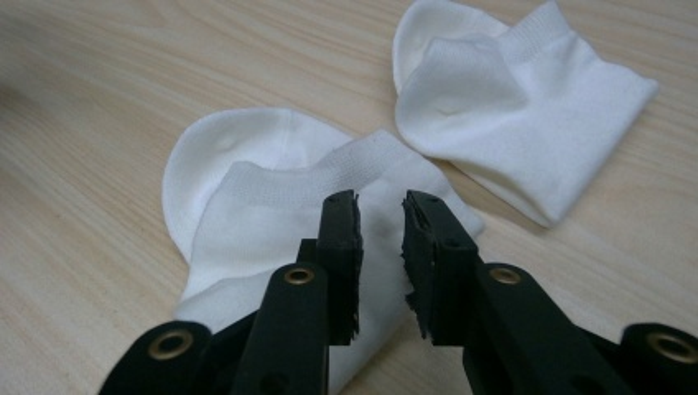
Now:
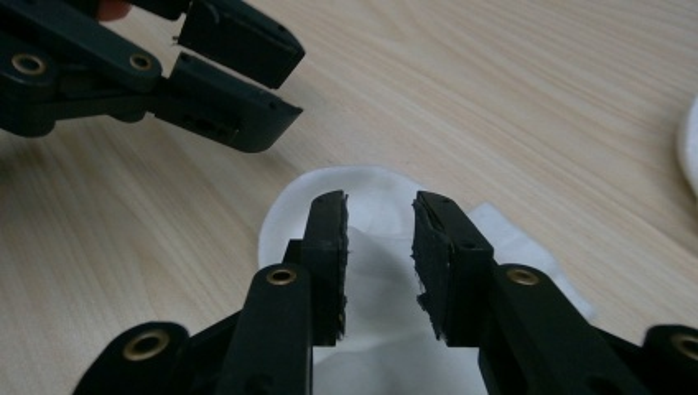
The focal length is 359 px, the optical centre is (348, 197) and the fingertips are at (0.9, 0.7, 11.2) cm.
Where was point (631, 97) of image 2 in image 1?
[375, 39]
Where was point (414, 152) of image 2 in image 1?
[161, 138]
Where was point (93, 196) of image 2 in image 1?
out of view
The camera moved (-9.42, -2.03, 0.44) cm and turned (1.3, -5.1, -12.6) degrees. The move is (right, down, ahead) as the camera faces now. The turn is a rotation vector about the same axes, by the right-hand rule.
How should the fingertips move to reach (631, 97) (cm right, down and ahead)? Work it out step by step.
Same point in image 1: (375, 39)
Lens distortion: small
Without the rotation = (375, 39) rotated by (-1.3, 5.1, 12.6) degrees = (440, 60)
Shift in x = 440 - 631 = -191 px
Pixels from centre = 440 - 348 = 92 px
Depth = (focal length · move right - pixels from centre · move ahead) / shift = (359 · (-9.42) - 92 · 0.44) / (-191) = (-3381.78 - 40.48) / (-191) = -3422.26 / (-191) = 17.9 cm
Right of the camera ≈ 14.3 cm
Down from the camera ≈ -5.0 cm
Offset = (right, down, depth) - fingertips = (14.3, -5.0, 17.9) - (0.9, 0.7, 11.2) = (13.4, -5.7, 6.7) cm
Between the fingers? no
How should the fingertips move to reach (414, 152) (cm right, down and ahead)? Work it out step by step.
Same point in image 1: (161, 138)
Lens distortion: small
Without the rotation = (161, 138) rotated by (-1.3, 5.1, 12.6) degrees = (216, 114)
Shift in x = 216 - 414 = -198 px
Pixels from centre = 216 - 348 = -132 px
Depth = (focal length · move right - pixels from centre · move ahead) / shift = (359 · (-9.42) - (-132) · 0.44) / (-198) = (-3381.78 - (-58.08)) / (-198) = -3323.7 / (-198) = 16.8 cm
Right of the camera = (x - centre x) · depth / focal length = (414 - 348) · 16.8 / 359 = 3.1 cm
Down from the camera = (y - centre y) · depth / focal length = (152 - 197) · 16.8 / 359 = -2.1 cm
Offset = (right, down, depth) - fingertips = (3.1, -2.1, 16.8) - (0.9, 0.7, 11.2) = (2.2, -2.8, 5.6) cm
Between the fingers? no
